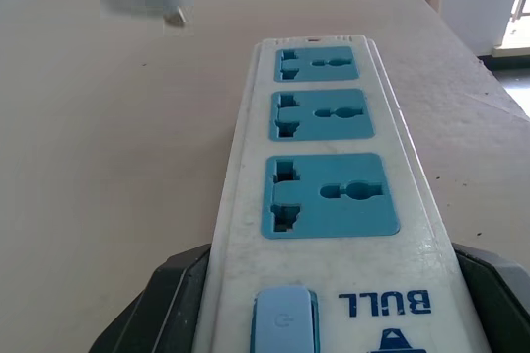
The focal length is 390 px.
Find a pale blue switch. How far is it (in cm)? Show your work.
Position in the image: (285, 329)
Endpoints: (254, 332), (313, 332)
Span in pixels = 313 − 254 = 59 px
Actual span ≈ 1.1 cm
Distance from the camera = focal length × actual span ÷ span in pixels = 390 × 1.1 ÷ 59 = 7.3 cm
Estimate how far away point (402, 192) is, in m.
0.102
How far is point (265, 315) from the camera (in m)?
0.074
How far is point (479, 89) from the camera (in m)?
0.196
